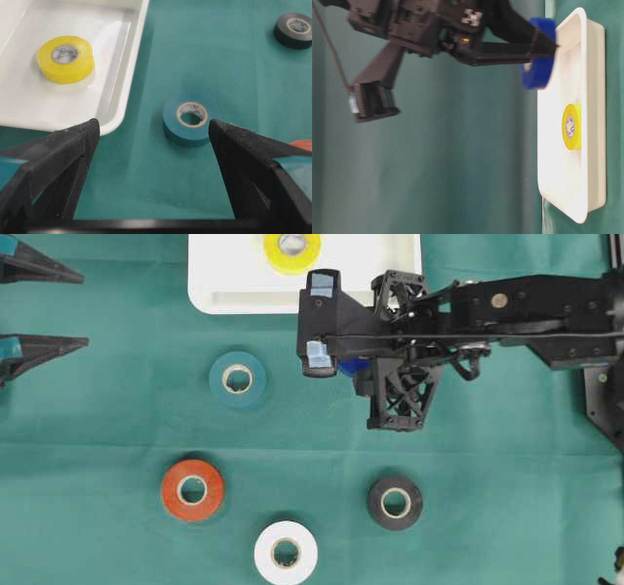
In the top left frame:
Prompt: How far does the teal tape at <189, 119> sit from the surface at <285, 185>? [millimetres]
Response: approximately 302mm

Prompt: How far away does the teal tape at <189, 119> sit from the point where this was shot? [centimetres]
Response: approximately 39.1cm

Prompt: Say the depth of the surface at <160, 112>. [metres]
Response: approximately 0.400m

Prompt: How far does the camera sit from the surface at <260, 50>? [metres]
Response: approximately 0.474m

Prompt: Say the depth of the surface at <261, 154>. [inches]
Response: approximately 4.2in

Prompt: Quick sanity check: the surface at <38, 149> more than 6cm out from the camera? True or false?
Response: true

